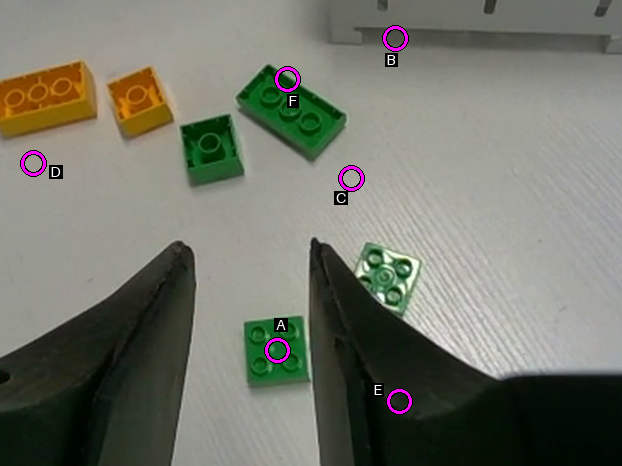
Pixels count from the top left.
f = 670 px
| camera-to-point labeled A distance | 35.1 cm |
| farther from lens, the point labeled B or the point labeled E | The point labeled B |
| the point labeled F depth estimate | 41.3 cm |
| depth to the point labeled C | 40.1 cm |
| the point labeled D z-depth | 42.5 cm |
